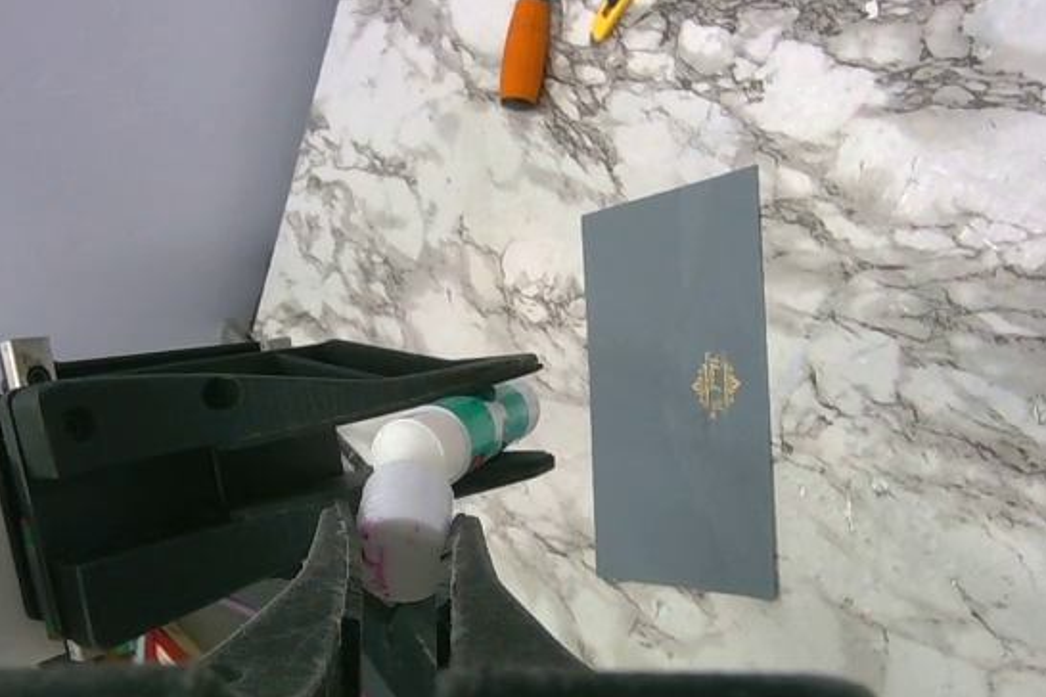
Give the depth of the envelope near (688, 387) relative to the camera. 41.0 cm, roughly.
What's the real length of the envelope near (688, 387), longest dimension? 22.0 cm or so.
